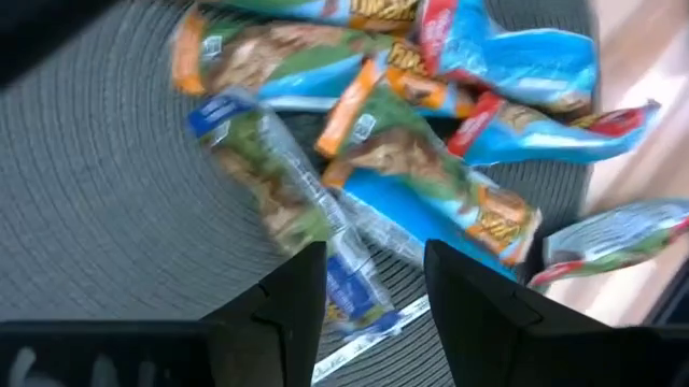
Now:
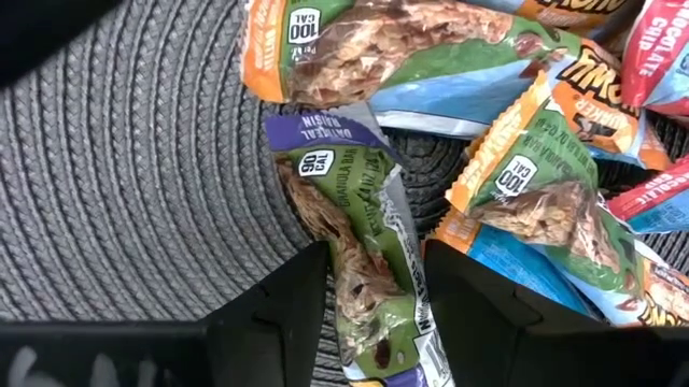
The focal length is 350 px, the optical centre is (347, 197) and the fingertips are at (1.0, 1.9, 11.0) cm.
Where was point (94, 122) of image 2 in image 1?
[77, 115]
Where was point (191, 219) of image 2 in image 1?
[152, 179]
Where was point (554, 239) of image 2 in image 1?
[400, 167]
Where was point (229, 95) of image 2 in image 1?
[171, 92]
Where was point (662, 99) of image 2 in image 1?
[445, 68]
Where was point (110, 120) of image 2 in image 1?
[89, 114]
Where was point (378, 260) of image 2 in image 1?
[285, 187]
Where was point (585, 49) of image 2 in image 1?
[396, 44]
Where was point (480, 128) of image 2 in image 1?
[339, 98]
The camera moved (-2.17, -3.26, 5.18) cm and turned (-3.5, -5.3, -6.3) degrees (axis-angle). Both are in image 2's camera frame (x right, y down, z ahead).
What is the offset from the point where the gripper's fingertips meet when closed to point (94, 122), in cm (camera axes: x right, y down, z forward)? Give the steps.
In image 1: (77, 115)
Lens distortion: small
With the camera's turn undone = (77, 115) rotated by (3.5, 5.3, 6.3) degrees = (132, 72)
Disparity in y = 72 - 122 = -50 px
Pixels from centre = 72 - 197 = -125 px
Depth = (focal length * move down - pixels from centre * move ahead) / disparity = (350 * (-3.26) - (-125) * 5.18) / (-50) = (-1141 - (-647.5)) / (-50) = -493.5 / (-50) = 9.9 cm
Right of the camera = (x - centre x) * depth / focal length = (94 - 347) * 9.9 / 350 = -7.2 cm
Down from the camera = (y - centre y) * depth / focal length = (122 - 197) * 9.9 / 350 = -2.1 cm
From the fingertips = (right, down, depth) - fingertips = (-7.2, -2.1, 9.9) - (1.0, 1.9, 11.0) = (-8.2, -4.0, -1.1) cm
If I closed now, would that point be between the fingertips? no
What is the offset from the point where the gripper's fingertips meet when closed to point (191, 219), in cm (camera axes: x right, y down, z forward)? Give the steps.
In image 1: (152, 179)
Lens distortion: small
With the camera's turn undone = (152, 179) rotated by (3.5, 5.3, 6.3) degrees = (195, 140)
Disparity in y = 140 - 219 = -79 px
Pixels from centre = 140 - 197 = -57 px
Depth = (focal length * move down - pixels from centre * move ahead) / disparity = (350 * (-3.26) - (-57) * 5.18) / (-79) = (-1141 - (-295.26)) / (-79) = -845.74 / (-79) = 10.7 cm
Right of the camera = (x - centre x) * depth / focal length = (191 - 347) * 10.7 / 350 = -4.8 cm
Down from the camera = (y - centre y) * depth / focal length = (219 - 197) * 10.7 / 350 = 0.7 cm
From the fingertips = (right, down, depth) - fingertips = (-4.8, 0.7, 10.7) - (1.0, 1.9, 11.0) = (-5.8, -1.2, -0.3) cm
If I closed now, would that point be between the fingertips? no
